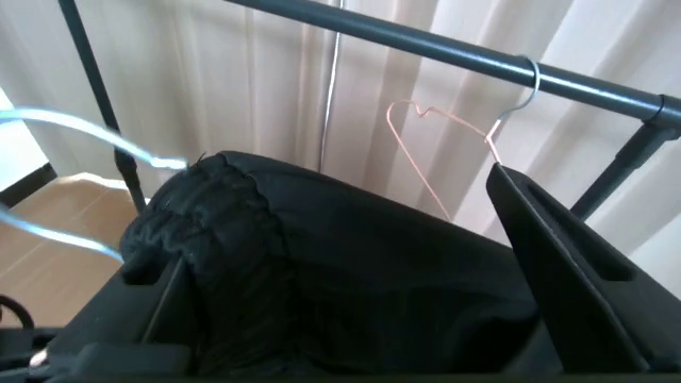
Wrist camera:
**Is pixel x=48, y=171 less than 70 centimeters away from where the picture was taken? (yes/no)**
no

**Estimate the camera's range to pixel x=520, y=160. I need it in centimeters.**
about 78.7 centimeters

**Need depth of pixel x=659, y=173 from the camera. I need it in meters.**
about 0.669 meters

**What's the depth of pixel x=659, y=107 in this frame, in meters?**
about 0.297 meters

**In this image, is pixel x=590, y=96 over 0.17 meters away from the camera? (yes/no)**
yes

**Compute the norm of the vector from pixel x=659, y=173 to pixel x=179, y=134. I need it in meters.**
about 1.207 meters

